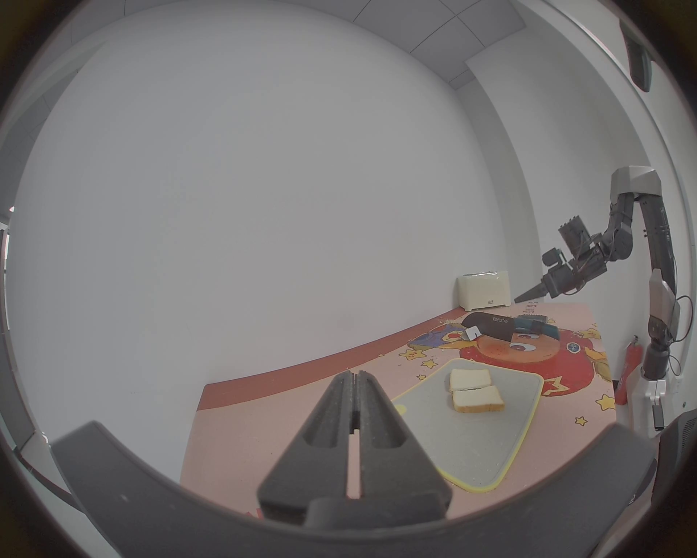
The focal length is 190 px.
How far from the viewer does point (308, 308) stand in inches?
18.98

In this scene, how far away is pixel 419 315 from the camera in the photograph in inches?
26.93

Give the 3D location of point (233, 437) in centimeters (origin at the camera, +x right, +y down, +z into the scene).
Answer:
(-16.9, 23.8, 20.4)

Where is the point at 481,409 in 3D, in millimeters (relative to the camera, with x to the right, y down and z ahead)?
(189, 185, 200)

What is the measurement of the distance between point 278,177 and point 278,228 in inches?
5.73

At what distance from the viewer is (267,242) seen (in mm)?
440

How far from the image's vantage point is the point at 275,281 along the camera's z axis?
1.463ft

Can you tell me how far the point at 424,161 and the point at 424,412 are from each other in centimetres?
94.3

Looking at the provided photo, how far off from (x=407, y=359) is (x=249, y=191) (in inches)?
22.42

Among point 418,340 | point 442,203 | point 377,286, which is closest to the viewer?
point 418,340

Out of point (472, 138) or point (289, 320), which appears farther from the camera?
point (472, 138)

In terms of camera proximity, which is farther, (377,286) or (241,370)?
(377,286)

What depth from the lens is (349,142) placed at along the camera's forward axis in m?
0.572

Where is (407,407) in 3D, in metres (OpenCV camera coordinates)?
(0.093, 0.202, 0.253)

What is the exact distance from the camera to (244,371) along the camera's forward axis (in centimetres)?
39.4

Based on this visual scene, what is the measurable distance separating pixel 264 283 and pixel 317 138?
47.5 centimetres

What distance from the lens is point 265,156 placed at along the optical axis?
440mm

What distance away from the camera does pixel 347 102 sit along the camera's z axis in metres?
0.578

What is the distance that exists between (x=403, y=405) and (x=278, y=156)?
64.1 cm

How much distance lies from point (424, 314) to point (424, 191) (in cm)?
51.9

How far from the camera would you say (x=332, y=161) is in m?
0.537

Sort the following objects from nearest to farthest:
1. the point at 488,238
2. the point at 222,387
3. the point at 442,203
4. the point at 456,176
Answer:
the point at 222,387 < the point at 442,203 < the point at 456,176 < the point at 488,238
